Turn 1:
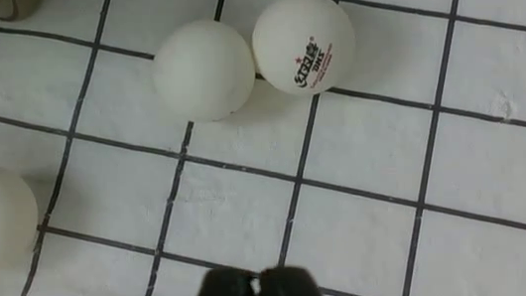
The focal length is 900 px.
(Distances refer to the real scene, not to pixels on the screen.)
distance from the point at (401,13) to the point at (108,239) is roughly 5.9 inches
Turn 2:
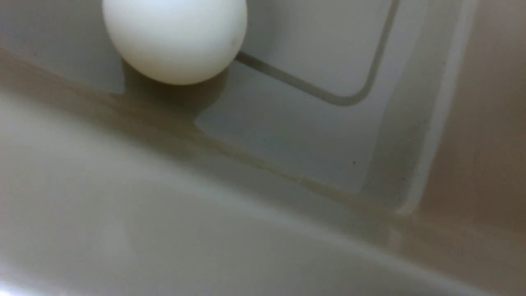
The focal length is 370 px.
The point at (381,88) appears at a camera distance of 6.5 inches.
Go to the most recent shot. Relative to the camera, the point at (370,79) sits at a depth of 6.5 inches.
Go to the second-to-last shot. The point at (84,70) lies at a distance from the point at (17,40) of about 1.3 inches.
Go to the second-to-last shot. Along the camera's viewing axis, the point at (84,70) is 14.7 inches out.
